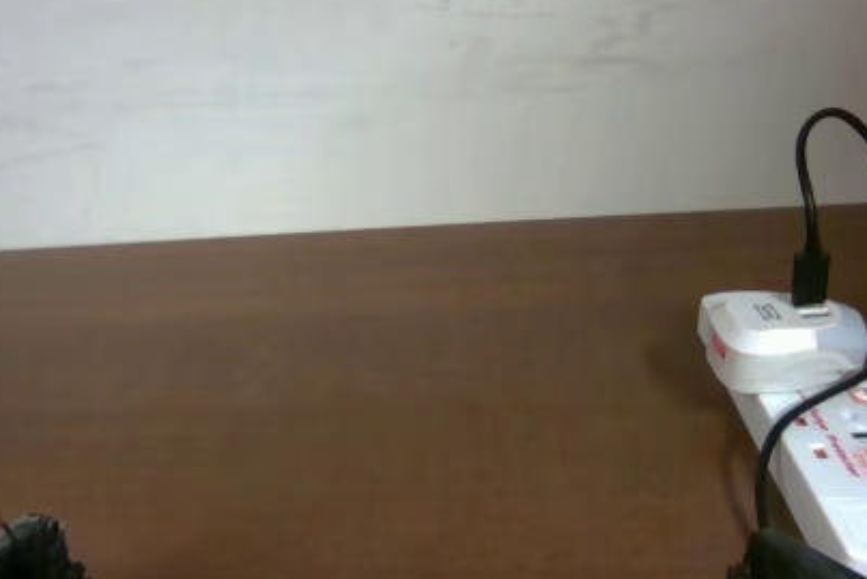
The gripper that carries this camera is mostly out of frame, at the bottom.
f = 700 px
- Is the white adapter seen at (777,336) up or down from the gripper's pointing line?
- down
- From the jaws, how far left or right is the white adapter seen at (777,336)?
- 20 cm to the right
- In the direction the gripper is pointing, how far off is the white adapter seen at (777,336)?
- 26 cm
